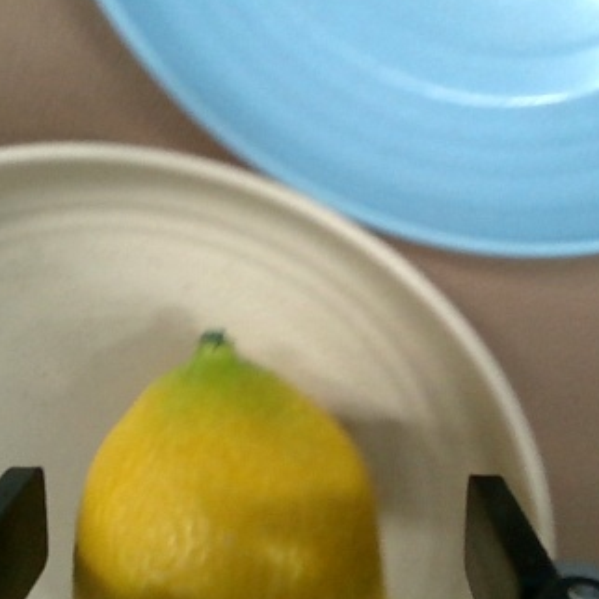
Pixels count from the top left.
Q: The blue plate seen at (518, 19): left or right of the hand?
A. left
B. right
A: B
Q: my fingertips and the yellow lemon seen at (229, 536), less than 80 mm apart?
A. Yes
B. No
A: A
